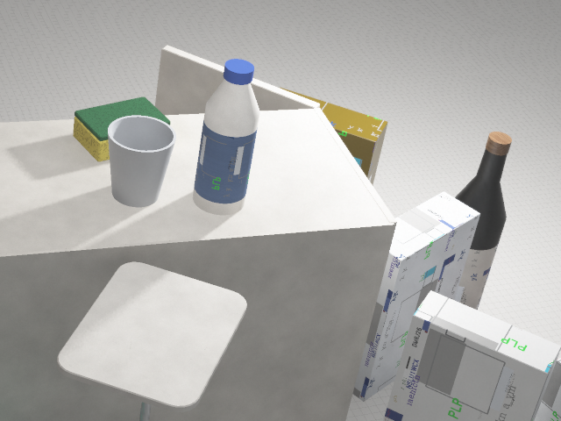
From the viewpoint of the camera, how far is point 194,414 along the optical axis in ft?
4.772

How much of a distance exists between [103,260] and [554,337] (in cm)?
77.0

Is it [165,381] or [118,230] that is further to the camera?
[118,230]

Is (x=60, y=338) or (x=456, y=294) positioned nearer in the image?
(x=60, y=338)

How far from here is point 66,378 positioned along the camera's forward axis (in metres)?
1.354

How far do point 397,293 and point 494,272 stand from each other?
0.410m

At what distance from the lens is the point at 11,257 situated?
123.5 cm

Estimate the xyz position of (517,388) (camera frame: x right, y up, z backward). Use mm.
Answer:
(258, -193, -1379)

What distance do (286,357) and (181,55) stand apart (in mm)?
425

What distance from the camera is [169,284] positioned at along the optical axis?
1.258 m

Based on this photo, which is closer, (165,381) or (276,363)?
(165,381)

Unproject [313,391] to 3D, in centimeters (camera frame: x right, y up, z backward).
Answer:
(3.9, -21.4, -150.0)

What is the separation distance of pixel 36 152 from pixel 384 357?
0.511 m

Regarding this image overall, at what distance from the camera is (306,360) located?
1.465 metres

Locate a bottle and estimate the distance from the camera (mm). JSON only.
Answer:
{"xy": [227, 142], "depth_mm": 1294}

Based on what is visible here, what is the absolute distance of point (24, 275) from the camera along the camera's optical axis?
1254mm

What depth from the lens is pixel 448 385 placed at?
1421 mm

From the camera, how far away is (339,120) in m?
1.755
